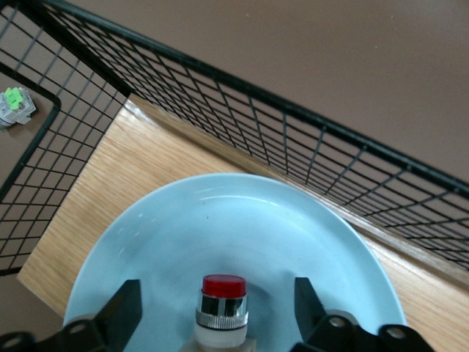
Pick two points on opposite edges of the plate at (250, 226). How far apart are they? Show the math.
Physical size ≈ 16.2 cm
Edges: (84, 262), (378, 262)
Apparent size = 378 - 84 = 294 px
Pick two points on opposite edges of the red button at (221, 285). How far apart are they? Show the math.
Physical size ≈ 2.2 cm
Edges: (203, 284), (245, 288)
Apparent size = sqrt((245 - 203)^2 + (288 - 284)^2) = 42 px
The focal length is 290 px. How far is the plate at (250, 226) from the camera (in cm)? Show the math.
Depth = focal length * physical size / apparent size = 290 * 16.2 / 294 = 16.0 cm
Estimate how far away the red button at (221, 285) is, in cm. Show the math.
Depth = focal length * physical size / apparent size = 290 * 2.2 / 42 = 15.2 cm
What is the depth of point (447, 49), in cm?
32.7
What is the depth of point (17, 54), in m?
0.442
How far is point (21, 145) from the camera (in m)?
0.414
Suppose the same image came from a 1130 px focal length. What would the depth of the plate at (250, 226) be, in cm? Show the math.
Depth = focal length * physical size / apparent size = 1130 * 16.2 / 294 = 62.3 cm
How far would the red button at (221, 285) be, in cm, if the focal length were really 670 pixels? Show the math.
Depth = focal length * physical size / apparent size = 670 * 2.2 / 42 = 35.1 cm
